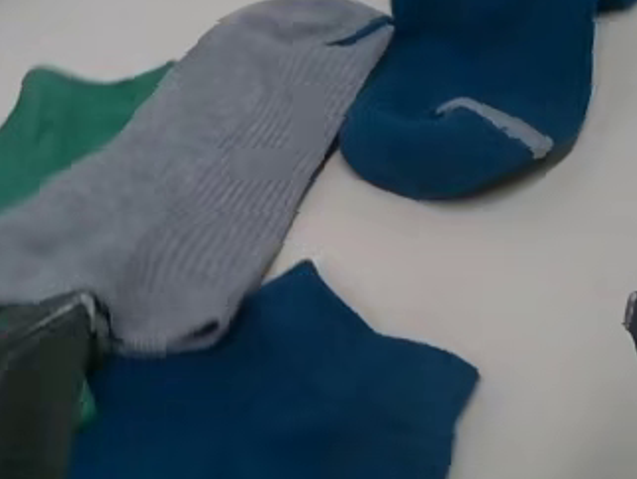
- What's the camera depth reading for pixel <123, 167>? Tell me briefly.
- It's 10.4 inches away.
- Determine the distance from pixel <167, 280> to pixel <137, 90>. Tell me briefly.
- Roughly 4.9 inches in a straight line.
- Pixel <287, 282> or pixel <392, 145>, farther from camera? Tell me briefly.
- Pixel <392, 145> is further away.
- What is the depth value of pixel <167, 280>? Tell me briefly.
- I'd say 8.8 inches.
